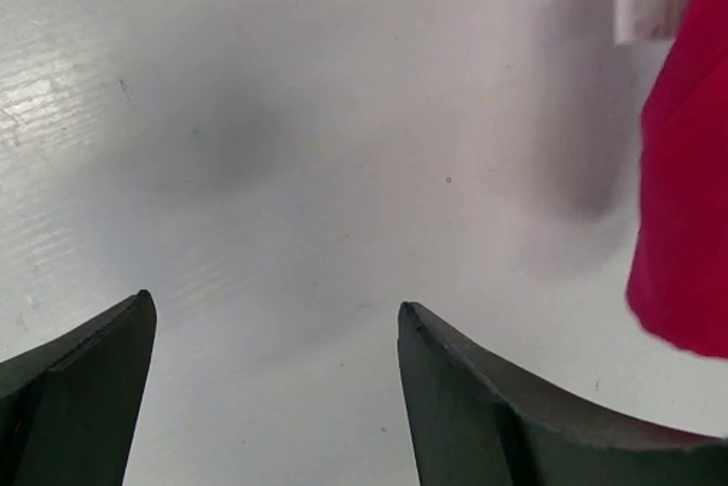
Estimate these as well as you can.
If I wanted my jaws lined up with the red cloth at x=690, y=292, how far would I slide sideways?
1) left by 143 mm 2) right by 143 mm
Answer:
2
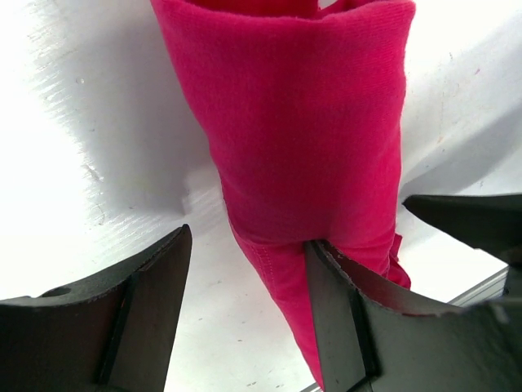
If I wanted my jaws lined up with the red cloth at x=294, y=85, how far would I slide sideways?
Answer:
right by 17 mm
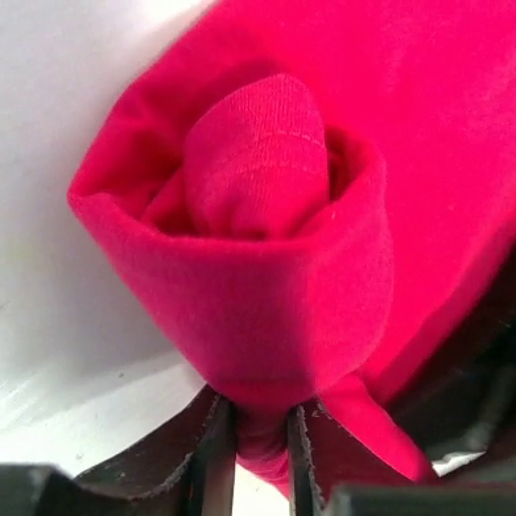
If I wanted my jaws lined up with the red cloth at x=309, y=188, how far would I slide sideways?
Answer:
right by 11 mm
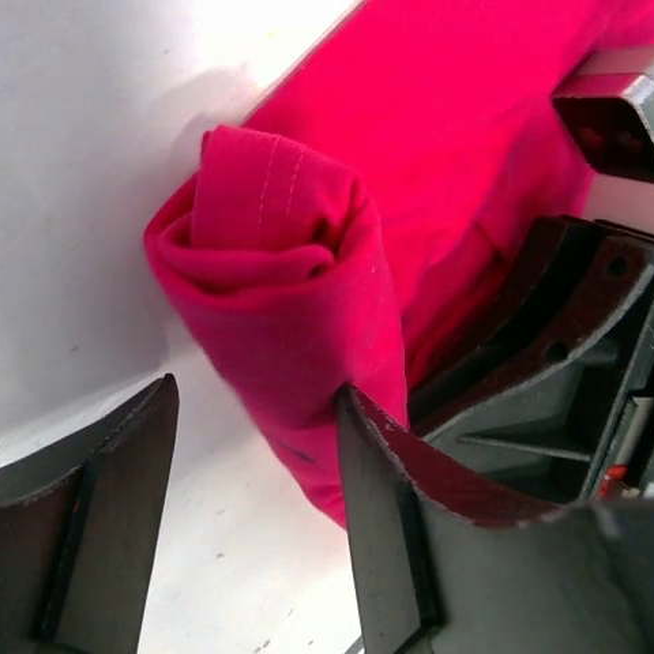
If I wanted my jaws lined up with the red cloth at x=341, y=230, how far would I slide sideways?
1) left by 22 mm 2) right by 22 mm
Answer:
2
